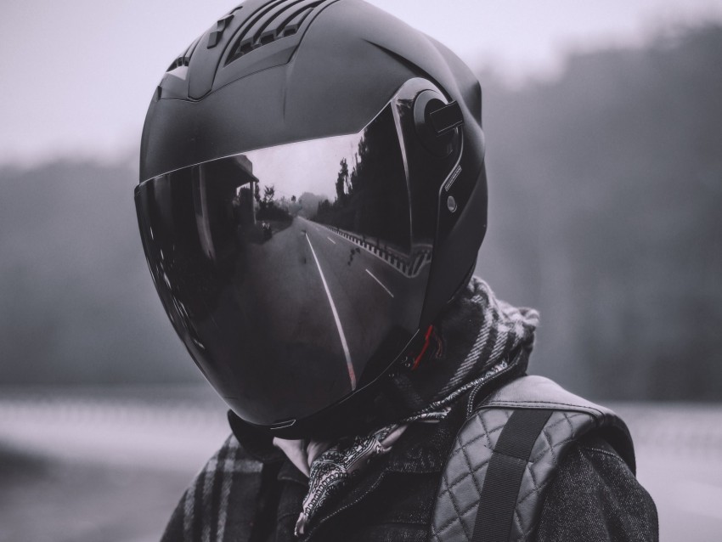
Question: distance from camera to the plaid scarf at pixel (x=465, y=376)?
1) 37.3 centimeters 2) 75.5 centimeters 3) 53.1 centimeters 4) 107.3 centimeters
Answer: 2

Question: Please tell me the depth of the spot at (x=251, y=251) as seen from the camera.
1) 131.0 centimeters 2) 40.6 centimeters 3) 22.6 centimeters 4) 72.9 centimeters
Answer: 4

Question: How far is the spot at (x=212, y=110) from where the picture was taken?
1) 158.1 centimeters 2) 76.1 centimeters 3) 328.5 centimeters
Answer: 2

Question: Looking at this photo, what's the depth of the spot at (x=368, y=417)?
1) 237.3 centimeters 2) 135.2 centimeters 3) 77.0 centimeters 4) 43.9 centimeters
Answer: 3

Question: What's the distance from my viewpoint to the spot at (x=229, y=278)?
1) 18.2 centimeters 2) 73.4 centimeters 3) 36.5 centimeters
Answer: 2

